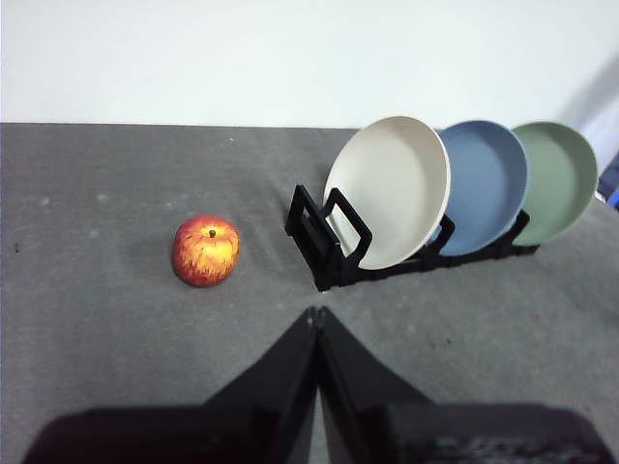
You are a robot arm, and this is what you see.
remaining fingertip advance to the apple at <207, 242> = 32 cm
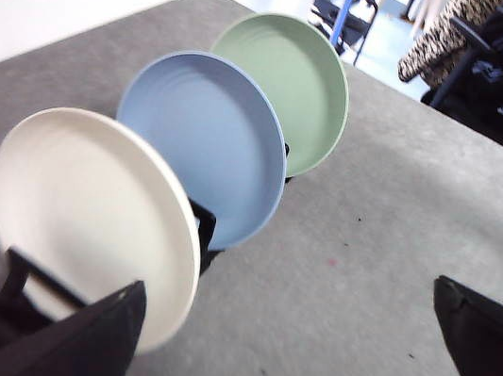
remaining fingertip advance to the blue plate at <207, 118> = 33 cm
